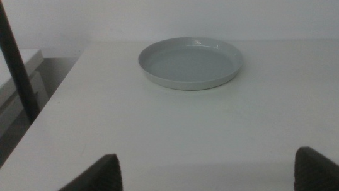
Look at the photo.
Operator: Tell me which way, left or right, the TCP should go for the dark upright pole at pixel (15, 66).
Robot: Left
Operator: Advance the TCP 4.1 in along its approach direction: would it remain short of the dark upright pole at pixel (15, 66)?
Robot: Yes
